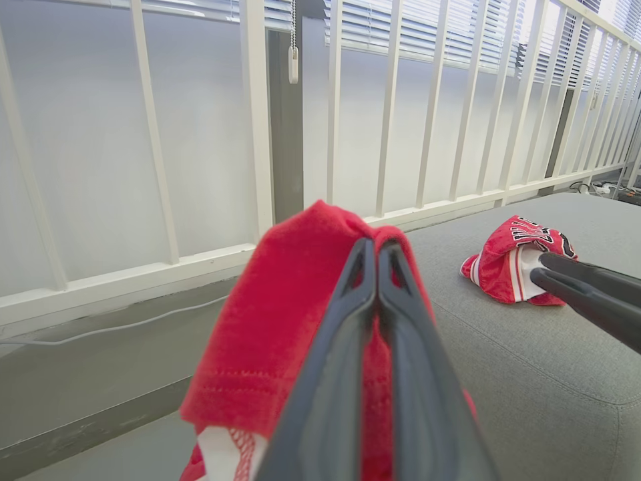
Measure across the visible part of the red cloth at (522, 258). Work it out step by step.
Actual span ≈ 13.8 cm
Opposite edges: (506, 303), (535, 223)
Span in the image = √((535 − 506)² + (303 − 223)²) = 85 px
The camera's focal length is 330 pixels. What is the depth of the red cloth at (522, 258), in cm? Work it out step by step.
Depth = focal length × actual span ÷ span in the image = 330 × 13.8 ÷ 85 = 53.6 cm
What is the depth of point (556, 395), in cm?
39.4
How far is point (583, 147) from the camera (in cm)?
216.9
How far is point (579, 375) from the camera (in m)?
0.396
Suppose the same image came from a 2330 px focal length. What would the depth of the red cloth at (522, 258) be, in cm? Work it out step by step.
Depth = focal length × actual span ÷ span in the image = 2330 × 13.8 ÷ 85 = 378.3 cm
